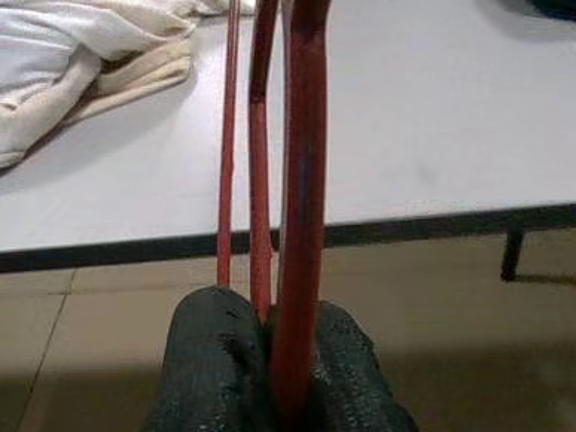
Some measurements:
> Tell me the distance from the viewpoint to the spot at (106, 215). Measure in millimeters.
336
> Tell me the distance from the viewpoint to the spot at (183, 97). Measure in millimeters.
448
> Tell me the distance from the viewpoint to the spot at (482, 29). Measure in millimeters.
504
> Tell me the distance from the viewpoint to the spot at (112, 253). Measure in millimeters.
322
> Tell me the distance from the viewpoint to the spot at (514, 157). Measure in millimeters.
355
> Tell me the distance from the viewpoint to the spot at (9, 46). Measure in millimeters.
386
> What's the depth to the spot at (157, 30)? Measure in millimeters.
493
